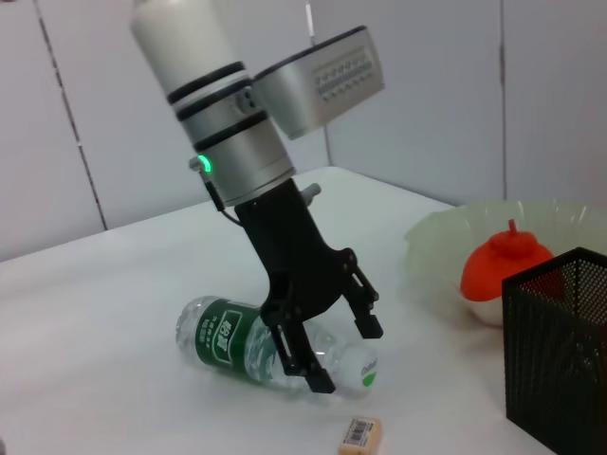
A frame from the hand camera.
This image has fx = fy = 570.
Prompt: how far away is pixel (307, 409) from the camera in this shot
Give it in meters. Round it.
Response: 0.45m

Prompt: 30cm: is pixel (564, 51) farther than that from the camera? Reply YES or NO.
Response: YES

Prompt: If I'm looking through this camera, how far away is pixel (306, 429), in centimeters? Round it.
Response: 42cm

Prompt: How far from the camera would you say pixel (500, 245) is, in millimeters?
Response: 506mm

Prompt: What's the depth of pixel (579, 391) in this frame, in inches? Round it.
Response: 13in

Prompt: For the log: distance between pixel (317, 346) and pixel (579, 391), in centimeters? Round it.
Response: 19cm

